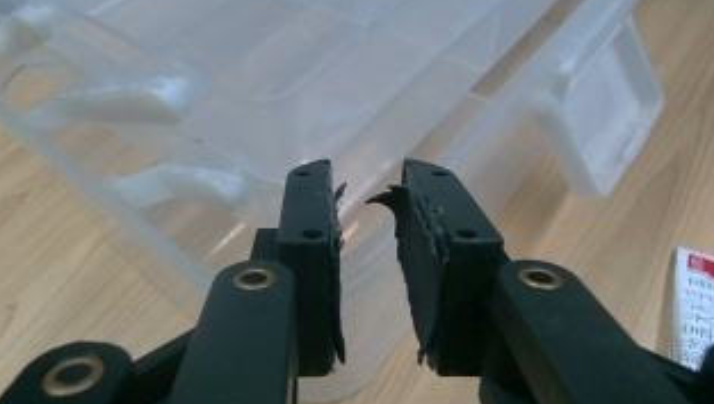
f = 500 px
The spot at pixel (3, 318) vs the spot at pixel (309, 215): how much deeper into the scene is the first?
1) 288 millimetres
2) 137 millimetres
2
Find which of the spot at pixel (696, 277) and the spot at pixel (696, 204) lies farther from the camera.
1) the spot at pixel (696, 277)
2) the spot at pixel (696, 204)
2
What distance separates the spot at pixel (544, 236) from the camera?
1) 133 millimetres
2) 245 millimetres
2
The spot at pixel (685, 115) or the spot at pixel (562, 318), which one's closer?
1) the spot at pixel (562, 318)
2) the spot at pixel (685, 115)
1
